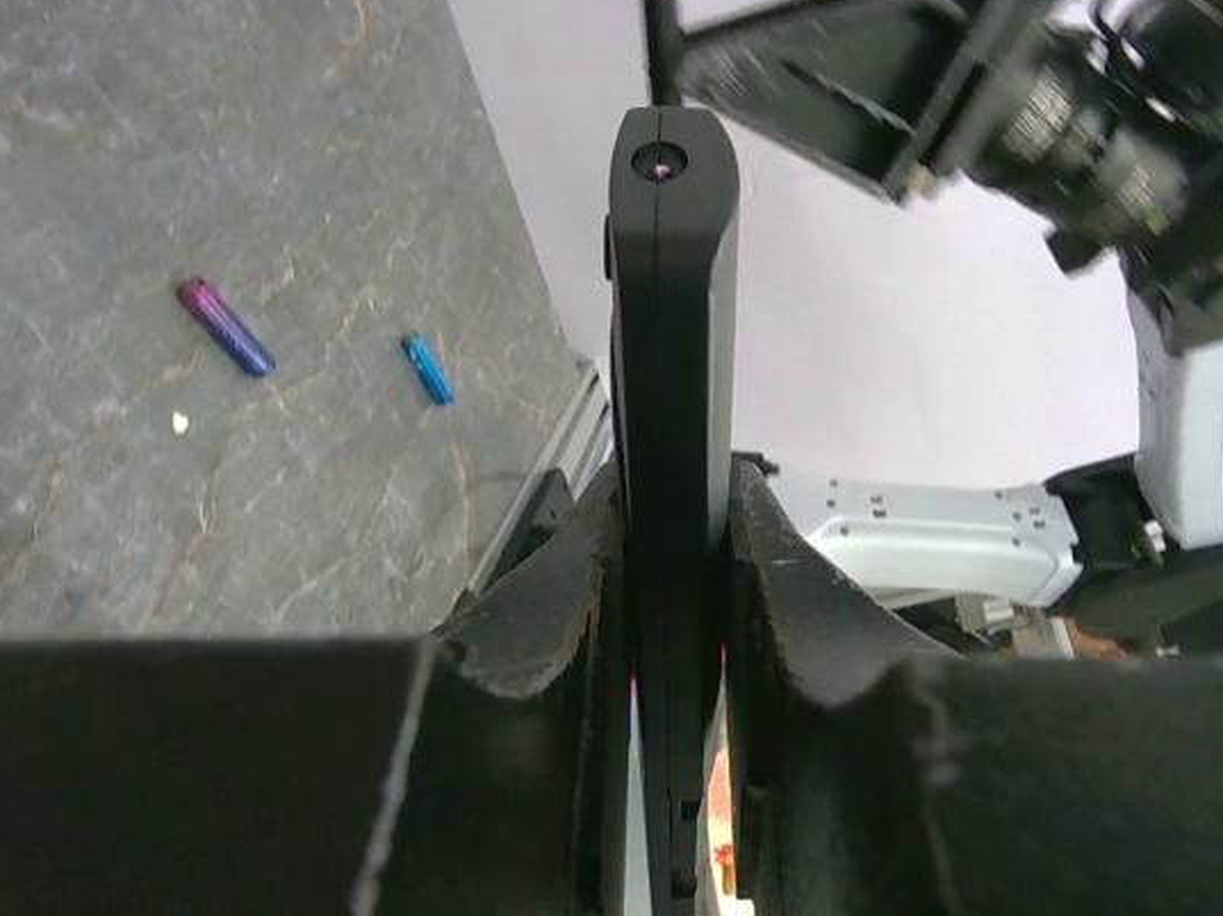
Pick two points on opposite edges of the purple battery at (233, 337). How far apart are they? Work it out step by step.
Actual size: about 4.3 cm
Endpoints: (187, 283), (265, 374)
Apparent size = sqrt((265 - 187)^2 + (374 - 283)^2) = 120 px
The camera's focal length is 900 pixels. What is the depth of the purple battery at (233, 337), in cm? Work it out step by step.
Depth = focal length * actual size / apparent size = 900 * 4.3 / 120 = 32.2 cm
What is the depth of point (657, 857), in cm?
14.8
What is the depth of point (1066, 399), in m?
0.827
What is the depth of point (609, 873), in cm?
9.3
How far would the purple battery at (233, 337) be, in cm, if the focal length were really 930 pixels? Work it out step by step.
Depth = focal length * actual size / apparent size = 930 * 4.3 / 120 = 33.3 cm
